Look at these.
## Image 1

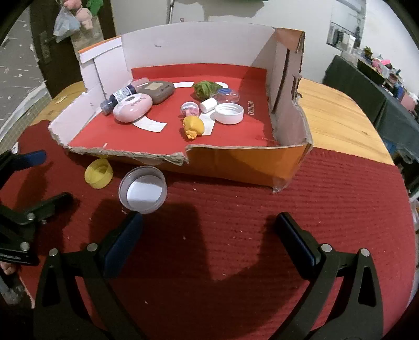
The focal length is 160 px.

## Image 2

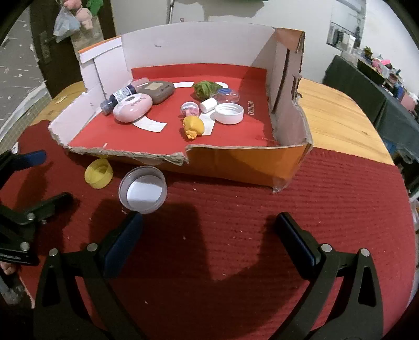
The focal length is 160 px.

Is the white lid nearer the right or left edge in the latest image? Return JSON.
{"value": "left"}
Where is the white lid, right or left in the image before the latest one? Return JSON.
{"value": "left"}
